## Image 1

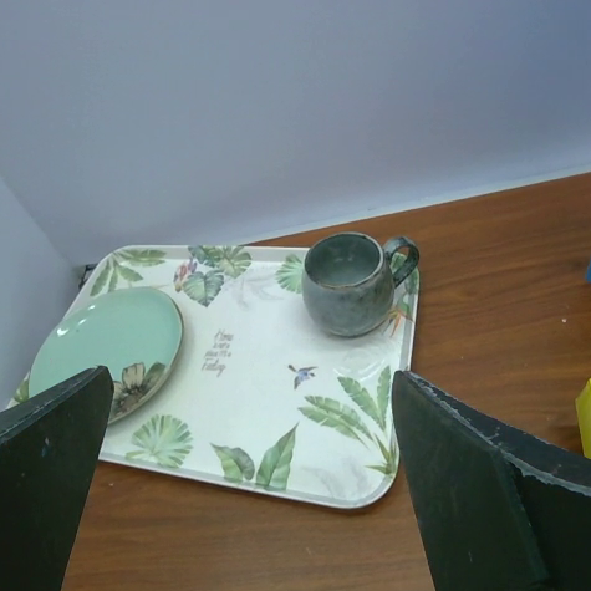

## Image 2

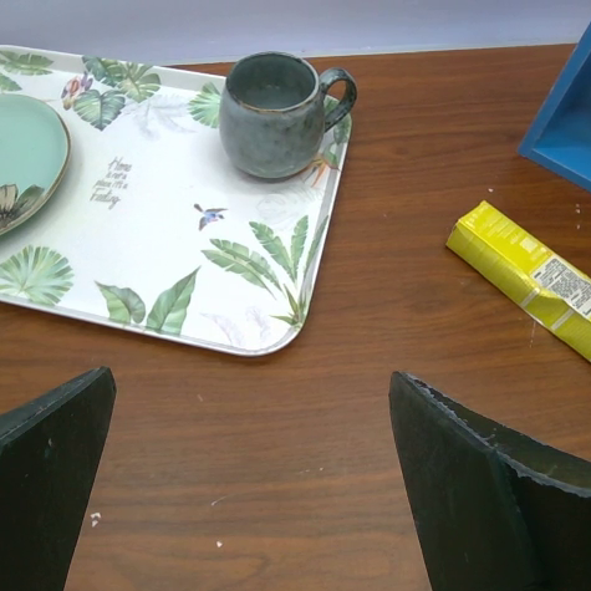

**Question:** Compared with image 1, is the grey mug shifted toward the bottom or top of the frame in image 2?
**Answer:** top

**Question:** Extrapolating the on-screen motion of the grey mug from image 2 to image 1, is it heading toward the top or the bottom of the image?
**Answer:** the bottom

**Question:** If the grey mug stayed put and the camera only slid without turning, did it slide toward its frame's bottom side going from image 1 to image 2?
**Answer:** yes

